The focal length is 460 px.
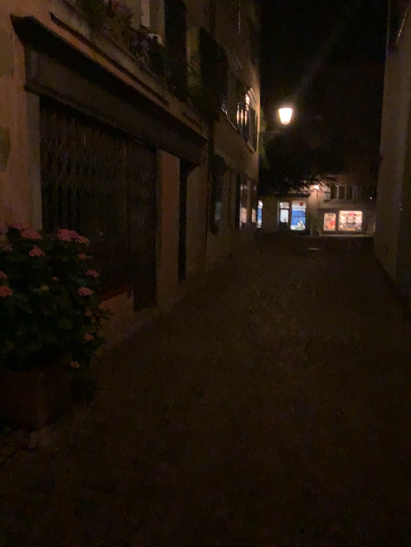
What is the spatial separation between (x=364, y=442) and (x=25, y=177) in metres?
2.92

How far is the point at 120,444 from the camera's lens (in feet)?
9.32

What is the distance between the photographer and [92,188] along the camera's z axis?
445 centimetres

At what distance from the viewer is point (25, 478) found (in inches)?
97.6

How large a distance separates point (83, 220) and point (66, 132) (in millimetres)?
802

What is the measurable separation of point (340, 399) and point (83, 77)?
3438mm

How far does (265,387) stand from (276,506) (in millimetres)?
1507

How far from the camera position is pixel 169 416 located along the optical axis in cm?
323

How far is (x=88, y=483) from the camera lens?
2.47 metres

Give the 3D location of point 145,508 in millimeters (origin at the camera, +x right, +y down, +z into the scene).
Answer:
(-296, 1209, 2285)

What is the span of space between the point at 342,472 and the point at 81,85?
3.59 m

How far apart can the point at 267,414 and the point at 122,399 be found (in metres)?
1.09

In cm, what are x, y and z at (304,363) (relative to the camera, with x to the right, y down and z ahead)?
(93, 90, 427)

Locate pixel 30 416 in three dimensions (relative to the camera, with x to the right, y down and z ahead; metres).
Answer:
(-1.15, 0.98, 3.00)

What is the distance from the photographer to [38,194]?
11.4ft

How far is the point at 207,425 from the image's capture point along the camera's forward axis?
3.13 meters

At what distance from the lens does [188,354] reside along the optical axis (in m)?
4.48

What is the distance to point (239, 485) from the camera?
8.10 ft
